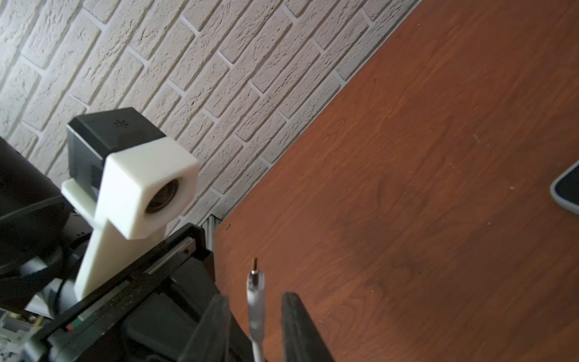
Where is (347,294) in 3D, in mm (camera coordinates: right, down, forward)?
(62, 118, 291)

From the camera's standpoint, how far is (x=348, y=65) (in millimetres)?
583

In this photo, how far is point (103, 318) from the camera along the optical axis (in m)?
0.098

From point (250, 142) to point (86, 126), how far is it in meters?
0.521

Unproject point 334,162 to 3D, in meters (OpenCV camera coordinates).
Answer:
(0.074, -0.030, 0.433)

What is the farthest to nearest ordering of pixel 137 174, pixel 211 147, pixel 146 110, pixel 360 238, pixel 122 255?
pixel 211 147
pixel 146 110
pixel 360 238
pixel 122 255
pixel 137 174

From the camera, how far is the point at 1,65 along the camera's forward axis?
0.389 m

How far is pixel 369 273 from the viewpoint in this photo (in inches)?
11.28

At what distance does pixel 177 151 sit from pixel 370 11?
59.2 centimetres

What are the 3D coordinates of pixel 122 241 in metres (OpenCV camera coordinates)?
(-0.083, 0.028, 0.112)

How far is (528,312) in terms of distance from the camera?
0.648ft

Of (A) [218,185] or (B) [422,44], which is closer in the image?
(B) [422,44]

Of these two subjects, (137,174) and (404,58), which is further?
(404,58)

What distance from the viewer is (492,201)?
9.75 inches

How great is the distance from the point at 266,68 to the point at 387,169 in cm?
34.1

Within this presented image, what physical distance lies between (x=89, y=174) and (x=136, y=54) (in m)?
0.485

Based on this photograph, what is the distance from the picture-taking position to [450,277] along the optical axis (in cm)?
23.7

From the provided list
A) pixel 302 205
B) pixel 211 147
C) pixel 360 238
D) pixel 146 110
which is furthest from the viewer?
pixel 211 147

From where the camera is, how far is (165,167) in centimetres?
9.3

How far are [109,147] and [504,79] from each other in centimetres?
38.9

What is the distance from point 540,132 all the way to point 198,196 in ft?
2.014

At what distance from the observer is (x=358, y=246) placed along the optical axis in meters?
0.314

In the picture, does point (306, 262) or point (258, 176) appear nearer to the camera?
point (306, 262)
